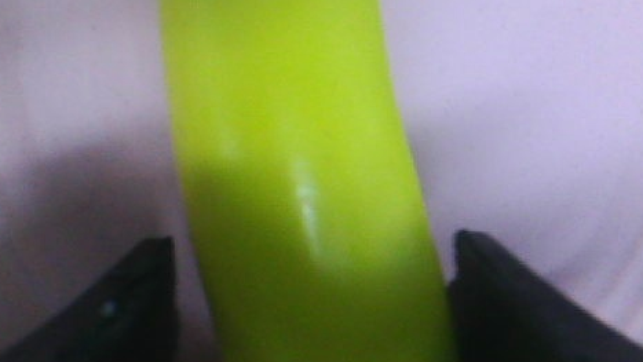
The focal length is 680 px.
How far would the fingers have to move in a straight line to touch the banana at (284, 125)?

about 4.0 centimetres

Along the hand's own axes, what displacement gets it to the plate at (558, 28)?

5.6 centimetres to the right / 3.8 centimetres up / 5.2 centimetres forward

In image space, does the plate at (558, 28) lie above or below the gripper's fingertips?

above

